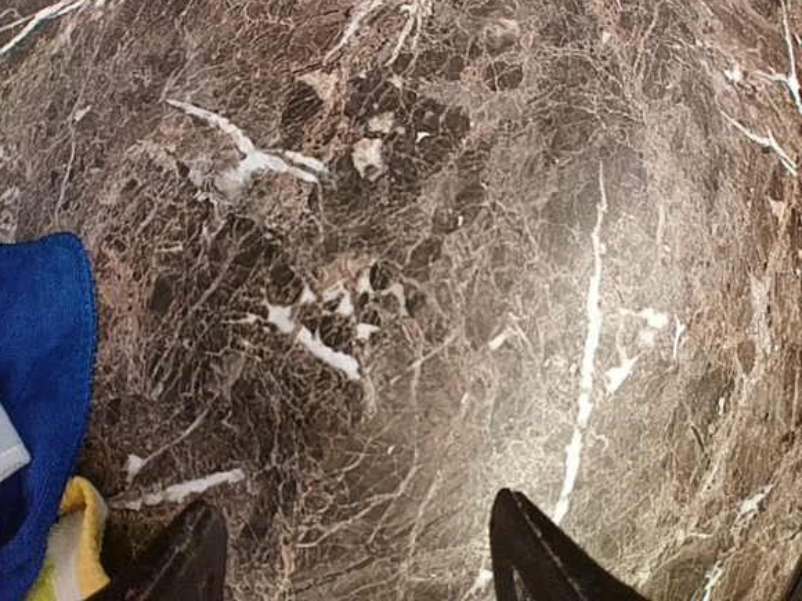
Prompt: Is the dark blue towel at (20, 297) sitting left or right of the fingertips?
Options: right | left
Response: left

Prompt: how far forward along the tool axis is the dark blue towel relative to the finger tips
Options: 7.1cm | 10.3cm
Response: 7.1cm

